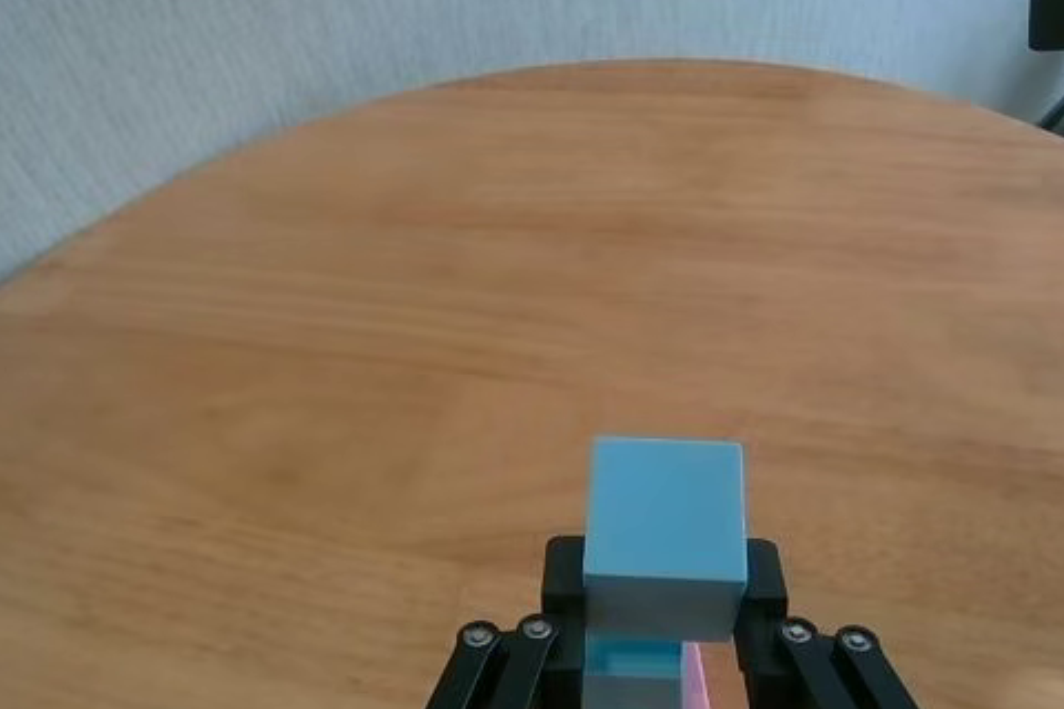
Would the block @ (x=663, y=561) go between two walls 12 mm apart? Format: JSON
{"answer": false}

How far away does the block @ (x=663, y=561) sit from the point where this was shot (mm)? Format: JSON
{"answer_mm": 158}

